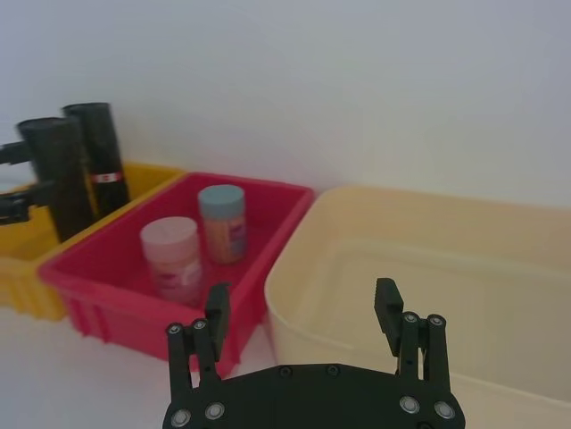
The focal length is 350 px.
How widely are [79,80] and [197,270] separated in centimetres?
35.8

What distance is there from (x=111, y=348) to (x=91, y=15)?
404mm

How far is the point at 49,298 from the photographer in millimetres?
309

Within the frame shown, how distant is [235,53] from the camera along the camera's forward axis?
0.400 meters

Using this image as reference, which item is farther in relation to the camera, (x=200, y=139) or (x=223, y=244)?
(x=200, y=139)

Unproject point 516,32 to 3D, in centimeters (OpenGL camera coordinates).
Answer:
(20.0, 15.8, -30.3)

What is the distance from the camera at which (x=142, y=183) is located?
49.6cm

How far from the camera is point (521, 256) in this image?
376mm

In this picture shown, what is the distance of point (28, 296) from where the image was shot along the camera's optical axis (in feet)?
1.016

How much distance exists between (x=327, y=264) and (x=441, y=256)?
0.436 ft

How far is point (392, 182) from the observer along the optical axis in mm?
404

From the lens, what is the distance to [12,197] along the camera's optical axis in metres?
0.251

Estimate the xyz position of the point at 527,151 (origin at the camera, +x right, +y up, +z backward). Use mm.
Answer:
(237, 62, -341)

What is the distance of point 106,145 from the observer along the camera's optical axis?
424 millimetres

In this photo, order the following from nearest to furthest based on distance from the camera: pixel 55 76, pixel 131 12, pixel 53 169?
pixel 53 169, pixel 131 12, pixel 55 76

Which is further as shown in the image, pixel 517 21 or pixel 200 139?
pixel 200 139

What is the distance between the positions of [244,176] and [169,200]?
10.0 cm

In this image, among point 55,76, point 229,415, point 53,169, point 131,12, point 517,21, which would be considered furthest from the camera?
point 55,76

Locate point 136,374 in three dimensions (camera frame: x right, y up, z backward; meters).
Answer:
(-0.122, -0.131, -0.283)

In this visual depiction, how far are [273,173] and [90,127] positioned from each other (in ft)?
0.729

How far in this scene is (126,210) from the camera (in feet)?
1.235

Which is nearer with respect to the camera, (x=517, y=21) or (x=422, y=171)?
(x=517, y=21)

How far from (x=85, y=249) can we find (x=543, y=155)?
444 mm
